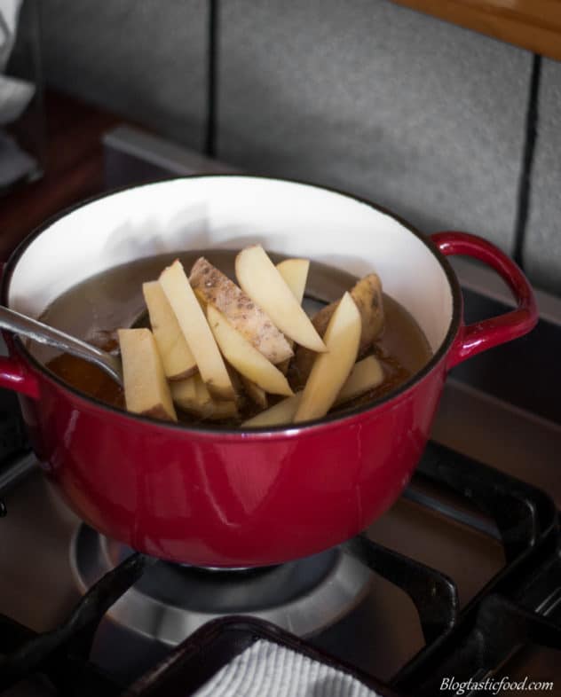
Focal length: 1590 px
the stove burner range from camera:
834 millimetres.
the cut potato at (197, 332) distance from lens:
802 millimetres.
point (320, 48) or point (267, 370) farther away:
Point (320, 48).
